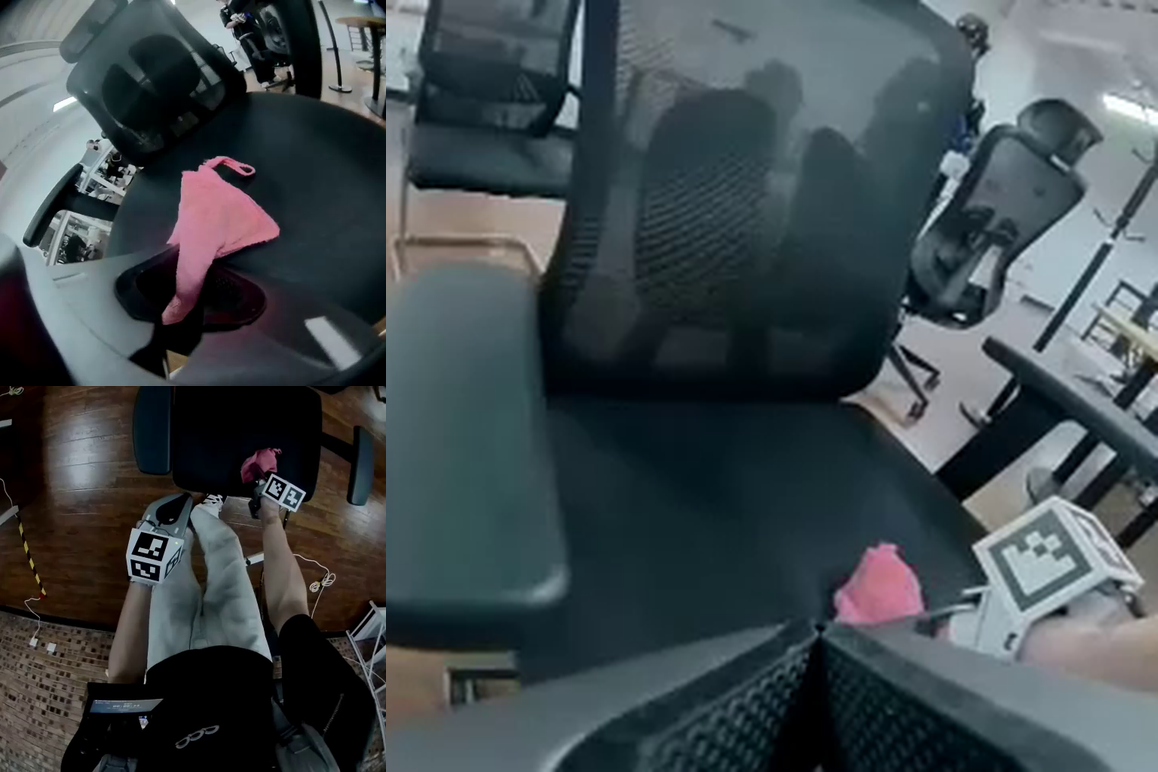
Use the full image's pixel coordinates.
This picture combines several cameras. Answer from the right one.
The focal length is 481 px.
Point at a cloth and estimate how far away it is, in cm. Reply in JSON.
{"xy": [874, 587], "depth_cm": 38.2}
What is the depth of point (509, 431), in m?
0.15
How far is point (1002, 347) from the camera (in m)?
0.52
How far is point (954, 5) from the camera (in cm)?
327.0
